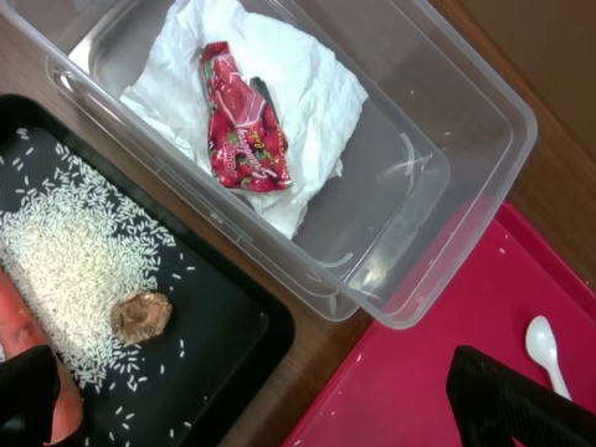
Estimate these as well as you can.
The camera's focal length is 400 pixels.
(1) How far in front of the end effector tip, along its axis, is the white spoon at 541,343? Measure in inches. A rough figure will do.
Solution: About 9 in, forward only.
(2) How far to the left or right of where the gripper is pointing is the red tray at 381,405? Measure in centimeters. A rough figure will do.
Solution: Approximately 11 cm to the right.
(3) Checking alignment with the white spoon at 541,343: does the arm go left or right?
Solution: Easy: right.
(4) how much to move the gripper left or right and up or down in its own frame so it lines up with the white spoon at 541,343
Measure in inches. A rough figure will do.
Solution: Move the gripper 11 in to the right and 8 in down.
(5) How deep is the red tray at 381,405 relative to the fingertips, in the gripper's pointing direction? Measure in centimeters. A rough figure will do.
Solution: 18 cm more.
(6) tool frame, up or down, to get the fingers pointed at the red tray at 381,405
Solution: To aim directly at the red tray at 381,405, the end effector must shift, in its own frame, down.
